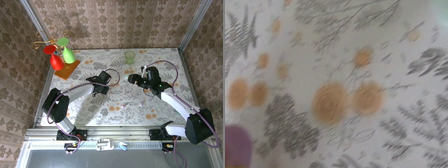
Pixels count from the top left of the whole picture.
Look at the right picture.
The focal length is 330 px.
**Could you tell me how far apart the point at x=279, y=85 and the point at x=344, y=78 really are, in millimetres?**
roughly 87mm

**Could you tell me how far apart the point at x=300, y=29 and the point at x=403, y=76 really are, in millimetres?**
roughly 137mm

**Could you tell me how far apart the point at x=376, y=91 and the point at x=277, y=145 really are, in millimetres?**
roughly 127mm

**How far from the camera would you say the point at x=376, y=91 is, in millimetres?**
roughly 288mm

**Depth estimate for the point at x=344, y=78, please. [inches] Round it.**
roughly 12in

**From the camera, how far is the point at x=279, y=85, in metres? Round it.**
roughly 0.36m

